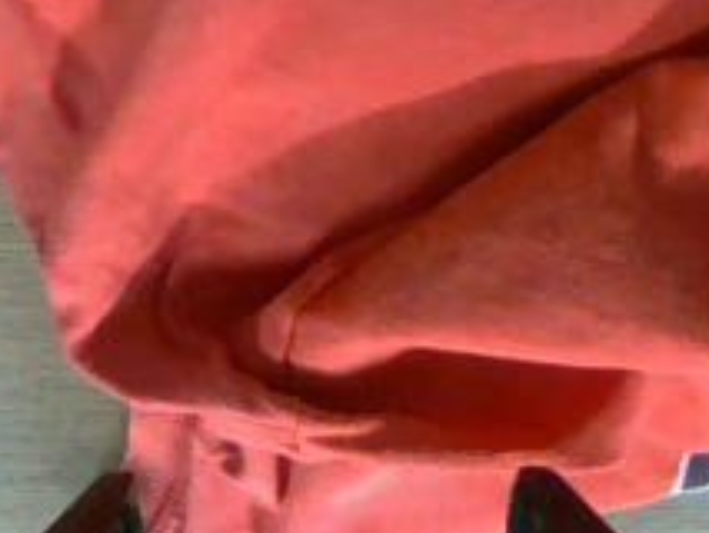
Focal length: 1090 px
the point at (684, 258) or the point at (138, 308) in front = point at (684, 258)
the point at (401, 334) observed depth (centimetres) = 18.4
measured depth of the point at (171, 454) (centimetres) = 25.9
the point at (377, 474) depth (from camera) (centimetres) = 24.5
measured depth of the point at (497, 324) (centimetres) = 17.7
